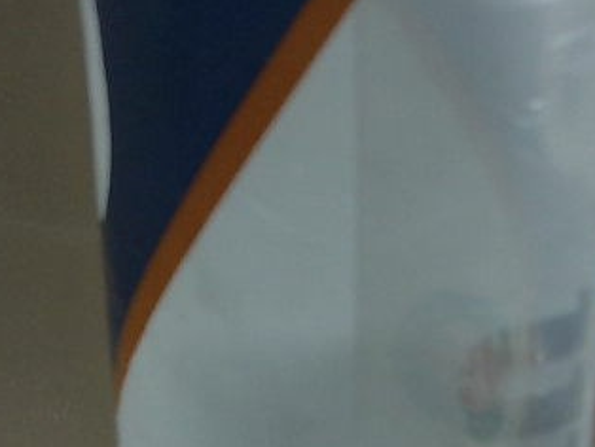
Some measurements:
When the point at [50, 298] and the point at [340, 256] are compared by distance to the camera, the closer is the point at [340, 256].
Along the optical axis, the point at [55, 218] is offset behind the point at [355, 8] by 4.5 inches.
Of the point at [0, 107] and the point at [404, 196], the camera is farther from the point at [0, 107].
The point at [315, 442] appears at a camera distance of 3.9 inches.
